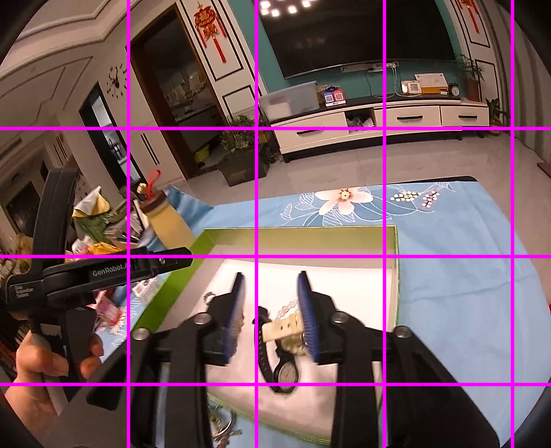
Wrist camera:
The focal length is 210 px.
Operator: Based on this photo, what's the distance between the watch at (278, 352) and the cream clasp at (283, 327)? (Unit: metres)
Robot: 0.03
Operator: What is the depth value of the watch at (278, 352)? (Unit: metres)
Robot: 0.18
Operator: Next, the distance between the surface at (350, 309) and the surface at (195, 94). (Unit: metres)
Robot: 4.35
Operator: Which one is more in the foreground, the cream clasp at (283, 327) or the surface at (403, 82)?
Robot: cream clasp at (283, 327)
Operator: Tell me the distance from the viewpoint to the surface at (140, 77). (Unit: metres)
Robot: 1.72
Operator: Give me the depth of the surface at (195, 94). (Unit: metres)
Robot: 3.33
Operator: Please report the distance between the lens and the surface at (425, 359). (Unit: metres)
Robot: 0.05
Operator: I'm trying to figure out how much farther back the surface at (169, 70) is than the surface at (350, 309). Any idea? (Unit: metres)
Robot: 2.67
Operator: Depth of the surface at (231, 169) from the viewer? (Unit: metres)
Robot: 1.78
